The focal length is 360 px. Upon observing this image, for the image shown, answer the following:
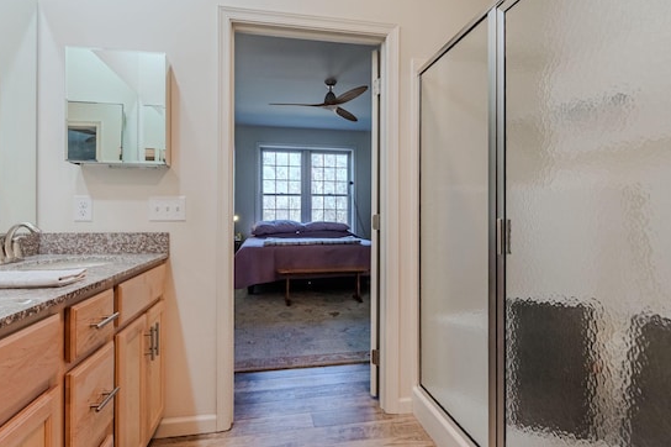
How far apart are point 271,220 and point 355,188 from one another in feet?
5.62

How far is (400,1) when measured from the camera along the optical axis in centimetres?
194

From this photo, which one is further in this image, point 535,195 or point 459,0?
point 459,0

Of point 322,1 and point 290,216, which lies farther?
point 290,216

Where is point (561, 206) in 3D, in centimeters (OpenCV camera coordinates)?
(65, -5, 106)

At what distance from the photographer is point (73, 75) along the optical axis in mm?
1559

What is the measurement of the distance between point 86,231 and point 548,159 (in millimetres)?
1873

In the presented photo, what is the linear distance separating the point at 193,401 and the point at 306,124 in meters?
5.22

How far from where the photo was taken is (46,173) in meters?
1.60

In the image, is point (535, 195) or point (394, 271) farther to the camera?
point (394, 271)

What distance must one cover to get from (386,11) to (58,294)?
1916 millimetres

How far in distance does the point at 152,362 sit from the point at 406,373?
4.11 feet

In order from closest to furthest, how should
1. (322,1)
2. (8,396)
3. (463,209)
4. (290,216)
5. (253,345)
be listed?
1. (8,396)
2. (463,209)
3. (322,1)
4. (253,345)
5. (290,216)

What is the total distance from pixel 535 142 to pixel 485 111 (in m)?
0.30

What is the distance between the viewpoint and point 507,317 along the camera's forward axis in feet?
4.15

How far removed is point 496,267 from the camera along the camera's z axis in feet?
4.30

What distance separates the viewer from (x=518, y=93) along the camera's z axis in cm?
123

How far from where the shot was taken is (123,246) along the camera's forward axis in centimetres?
164

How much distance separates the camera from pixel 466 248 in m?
1.52

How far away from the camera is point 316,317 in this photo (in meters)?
3.57

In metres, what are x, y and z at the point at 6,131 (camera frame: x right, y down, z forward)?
(-1.36, -0.38, 1.46)

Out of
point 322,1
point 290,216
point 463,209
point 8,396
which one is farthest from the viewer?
point 290,216

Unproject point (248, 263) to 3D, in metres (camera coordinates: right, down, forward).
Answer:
(-1.04, 0.48, 4.22)
